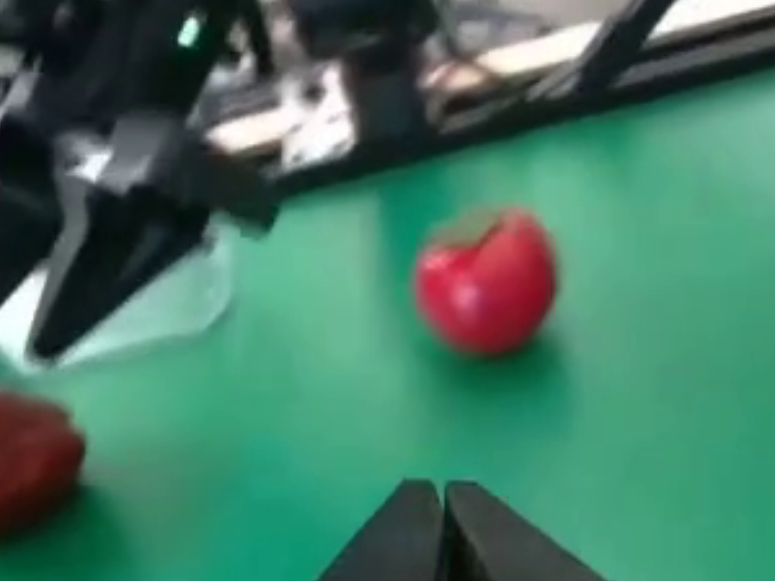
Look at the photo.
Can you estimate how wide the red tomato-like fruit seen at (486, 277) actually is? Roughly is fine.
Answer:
6 centimetres.
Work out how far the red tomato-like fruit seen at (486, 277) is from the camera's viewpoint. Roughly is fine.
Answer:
37 centimetres.
